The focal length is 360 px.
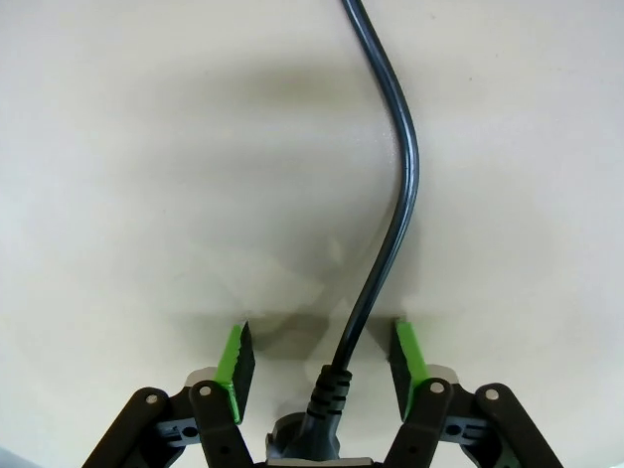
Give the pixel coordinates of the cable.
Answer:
(402,195)

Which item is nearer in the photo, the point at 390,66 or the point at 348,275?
the point at 390,66

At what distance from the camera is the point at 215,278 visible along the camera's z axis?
14.8 cm

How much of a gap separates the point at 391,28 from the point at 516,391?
0.19 m

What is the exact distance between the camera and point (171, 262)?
0.15 metres

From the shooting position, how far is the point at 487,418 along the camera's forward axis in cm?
8.1

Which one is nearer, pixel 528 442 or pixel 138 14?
pixel 528 442

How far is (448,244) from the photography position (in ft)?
0.45

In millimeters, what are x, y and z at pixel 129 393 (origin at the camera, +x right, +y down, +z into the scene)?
(-106, 92, 177)

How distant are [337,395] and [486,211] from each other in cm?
9.4

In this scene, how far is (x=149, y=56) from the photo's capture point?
0.12m

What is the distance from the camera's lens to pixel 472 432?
3.39 inches

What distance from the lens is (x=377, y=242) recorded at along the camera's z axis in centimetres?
13.9

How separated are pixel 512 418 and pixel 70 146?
0.628 ft

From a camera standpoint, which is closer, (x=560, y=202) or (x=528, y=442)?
(x=528, y=442)

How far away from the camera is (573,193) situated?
0.415 ft

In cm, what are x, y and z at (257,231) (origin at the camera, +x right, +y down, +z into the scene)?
(-2.1, -0.1, 14.0)

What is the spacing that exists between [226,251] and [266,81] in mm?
68

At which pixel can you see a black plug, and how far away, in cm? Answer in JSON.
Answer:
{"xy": [313, 433], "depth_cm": 12.8}
